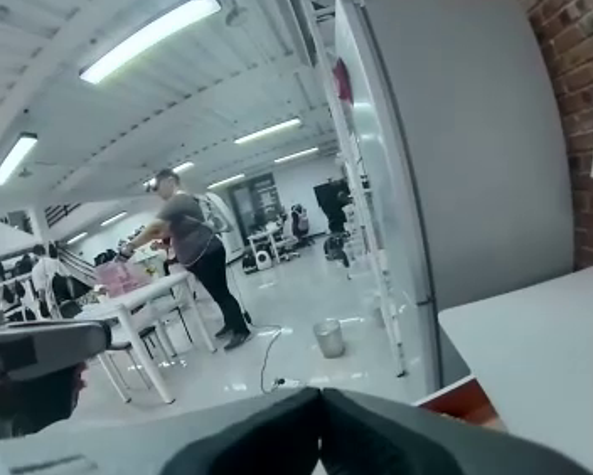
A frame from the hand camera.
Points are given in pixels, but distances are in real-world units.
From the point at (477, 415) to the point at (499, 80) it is 0.83 m.
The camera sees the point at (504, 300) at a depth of 0.40 m.
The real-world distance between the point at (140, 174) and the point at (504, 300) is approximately 4.76 m.
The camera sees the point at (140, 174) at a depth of 3.92 m.
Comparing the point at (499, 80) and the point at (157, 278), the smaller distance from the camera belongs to the point at (499, 80).
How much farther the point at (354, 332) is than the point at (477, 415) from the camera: 1.44 m.
